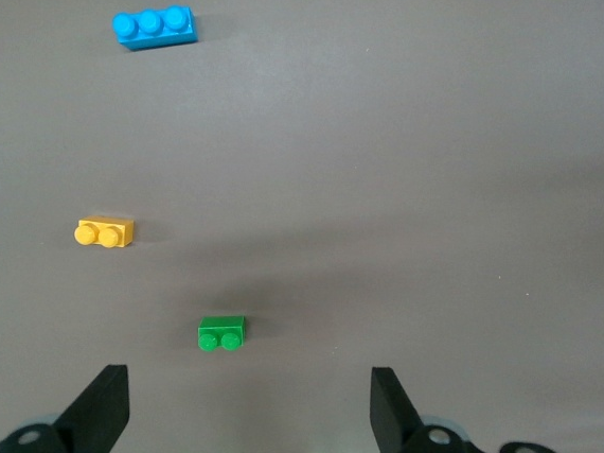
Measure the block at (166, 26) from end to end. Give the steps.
True span ~ 9.7 cm
Endpoints: (115, 33), (194, 23)
Span in pixels = sqrt((194 - 115)**2 + (33 - 23)**2) = 80 px
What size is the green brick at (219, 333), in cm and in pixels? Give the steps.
True span ~ 6.6 cm
Endpoints: (198, 333), (245, 333)
Span in pixels = 245 - 198 = 47 px
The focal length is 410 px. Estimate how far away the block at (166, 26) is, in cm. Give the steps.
Distance = focal length * true span / span in pixels = 410 * 9.7 / 80 = 49.7 cm
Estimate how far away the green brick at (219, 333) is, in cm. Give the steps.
Distance = focal length * true span / span in pixels = 410 * 6.6 / 47 = 57.6 cm
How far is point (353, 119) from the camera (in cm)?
56.5
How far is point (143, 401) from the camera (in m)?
0.64
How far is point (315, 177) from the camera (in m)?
0.58
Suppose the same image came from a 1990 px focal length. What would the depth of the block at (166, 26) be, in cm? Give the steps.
Distance = focal length * true span / span in pixels = 1990 * 9.7 / 80 = 241.3 cm
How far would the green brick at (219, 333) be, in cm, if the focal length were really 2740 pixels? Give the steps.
Distance = focal length * true span / span in pixels = 2740 * 6.6 / 47 = 384.8 cm
